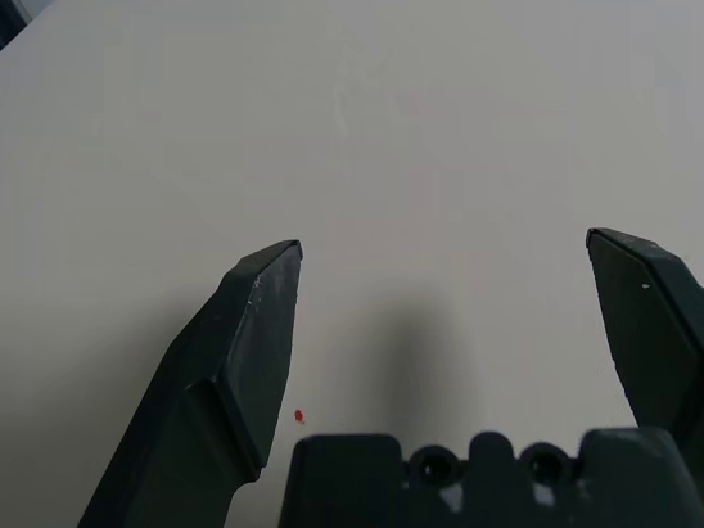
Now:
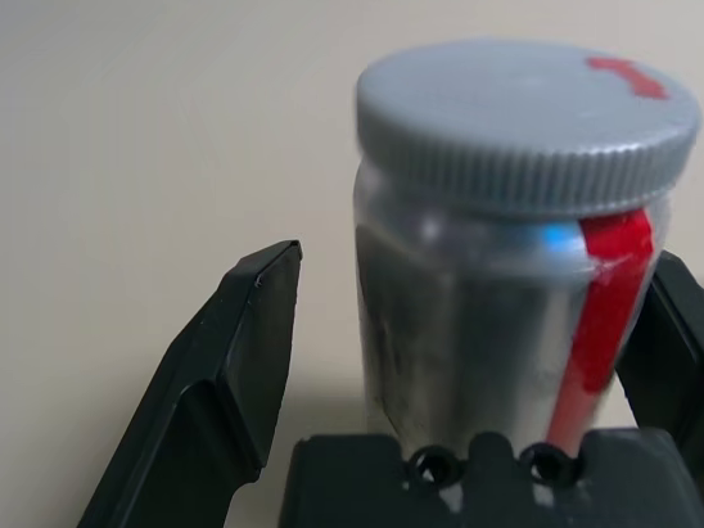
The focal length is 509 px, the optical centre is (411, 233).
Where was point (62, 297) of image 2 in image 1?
[642, 225]
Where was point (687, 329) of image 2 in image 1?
on the gripper
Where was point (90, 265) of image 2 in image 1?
[644, 193]
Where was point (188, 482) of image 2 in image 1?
on the gripper
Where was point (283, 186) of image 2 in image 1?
out of view
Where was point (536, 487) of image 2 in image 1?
on the gripper
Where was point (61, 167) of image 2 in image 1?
[538, 70]
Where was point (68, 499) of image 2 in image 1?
out of view
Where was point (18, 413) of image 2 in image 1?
hidden
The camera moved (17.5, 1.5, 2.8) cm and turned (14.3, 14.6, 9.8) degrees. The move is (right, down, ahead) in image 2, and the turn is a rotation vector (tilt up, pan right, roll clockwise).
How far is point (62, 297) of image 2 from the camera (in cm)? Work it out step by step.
Same point in image 1: (642, 225)
Lens distortion: small
Corrected for the turn = (642, 225) rotated by (-14.3, -14.6, -9.8) degrees = (508, 323)
Disparity in x = 508 - 62 = 446 px
Pixels from centre = 508 - 411 = 97 px
Depth = (focal length * move right - pixels from centre * move ahead) / disparity = (509 * 17.5 - 97 * 2.8) / 446 = (8907.5 - 271.6) / 446 = 8635.9 / 446 = 19.4 cm
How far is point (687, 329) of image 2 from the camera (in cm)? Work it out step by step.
Same point in image 1: it moves with the camera, so can't triangulate
Depth by eye: about 8.1 cm
